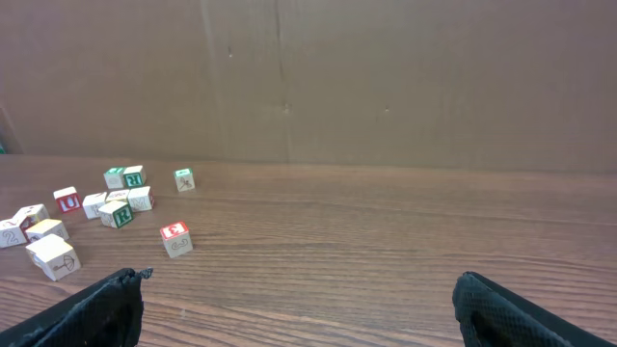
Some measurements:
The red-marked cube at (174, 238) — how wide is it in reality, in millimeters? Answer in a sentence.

The red-marked cube at (174, 238) is roughly 33 mm across.

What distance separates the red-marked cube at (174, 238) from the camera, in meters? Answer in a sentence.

Measured from the camera, the red-marked cube at (174, 238) is 0.392 m away.

